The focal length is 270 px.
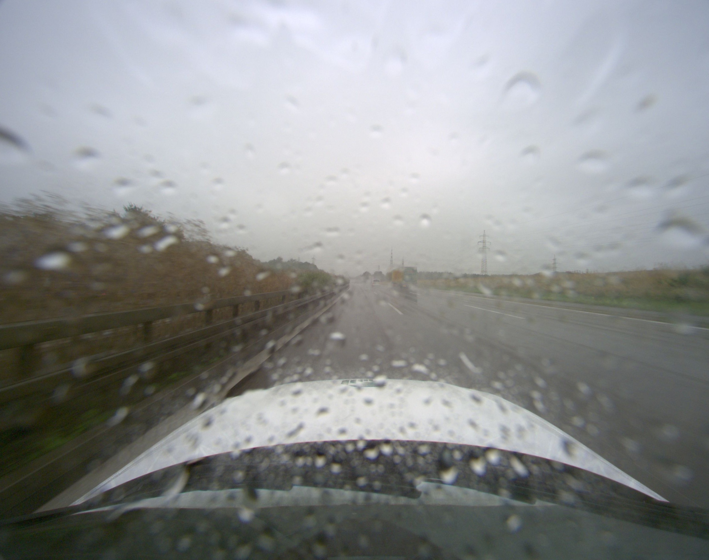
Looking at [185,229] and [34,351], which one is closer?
[34,351]

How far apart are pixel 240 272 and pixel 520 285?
29.9m

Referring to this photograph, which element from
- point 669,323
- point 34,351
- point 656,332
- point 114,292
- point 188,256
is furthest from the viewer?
point 669,323

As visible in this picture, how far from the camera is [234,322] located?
17.9 ft

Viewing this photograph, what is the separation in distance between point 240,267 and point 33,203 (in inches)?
151

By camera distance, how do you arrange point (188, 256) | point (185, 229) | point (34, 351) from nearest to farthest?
point (34, 351) → point (188, 256) → point (185, 229)

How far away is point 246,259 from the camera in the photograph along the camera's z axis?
741 centimetres

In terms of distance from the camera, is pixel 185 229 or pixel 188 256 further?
pixel 185 229

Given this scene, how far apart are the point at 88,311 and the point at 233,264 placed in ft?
12.2

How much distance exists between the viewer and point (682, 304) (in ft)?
44.2

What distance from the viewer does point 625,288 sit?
17.7 meters

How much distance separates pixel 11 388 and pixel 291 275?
1027 centimetres

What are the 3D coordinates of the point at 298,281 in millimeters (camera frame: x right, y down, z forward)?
(-3009, 166, 13088)

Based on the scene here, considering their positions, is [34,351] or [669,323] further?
[669,323]

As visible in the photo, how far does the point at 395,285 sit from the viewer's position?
5596 centimetres

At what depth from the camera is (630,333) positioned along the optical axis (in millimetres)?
7055

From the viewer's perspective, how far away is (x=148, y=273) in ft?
14.6

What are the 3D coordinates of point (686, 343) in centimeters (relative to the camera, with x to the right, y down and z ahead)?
(733, 144, 594)

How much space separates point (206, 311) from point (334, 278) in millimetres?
19875

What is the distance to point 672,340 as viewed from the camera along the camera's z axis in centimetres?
613

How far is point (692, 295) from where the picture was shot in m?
13.8

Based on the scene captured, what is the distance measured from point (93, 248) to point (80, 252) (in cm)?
22

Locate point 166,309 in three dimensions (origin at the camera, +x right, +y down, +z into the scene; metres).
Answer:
(-2.86, 0.45, 3.92)
